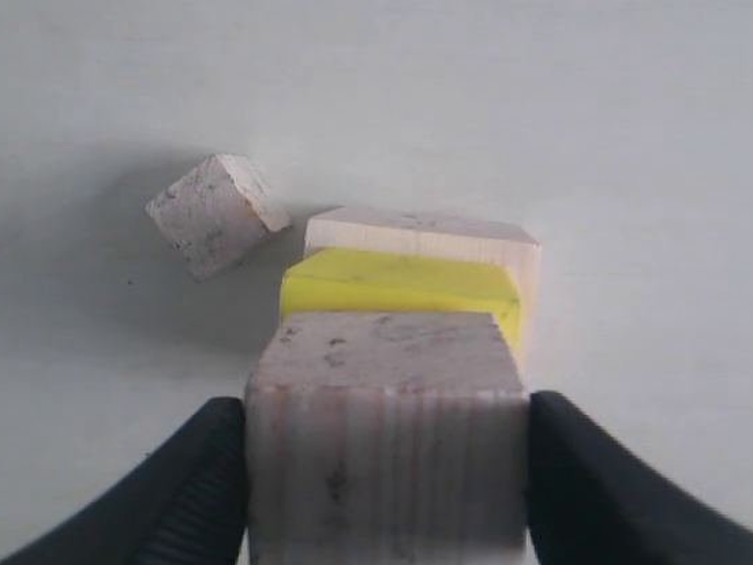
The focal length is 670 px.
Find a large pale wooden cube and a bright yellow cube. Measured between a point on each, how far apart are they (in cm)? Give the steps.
Large pale wooden cube: at (386, 419), depth ≈ 10.6 cm
Bright yellow cube: at (338, 280), depth ≈ 17.0 cm
Gap in the image plane ≈ 2.3 cm
Depth gap = 17.0 - 10.6 = 6.4 cm
Total distance = sqrt(gap in the image plane^2 + depth gap^2) = sqrt(2.3^2 + 6.4^2) = 6.8 cm
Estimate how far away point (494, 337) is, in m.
0.134
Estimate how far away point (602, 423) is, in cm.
30.4
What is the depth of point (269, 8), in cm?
30.2
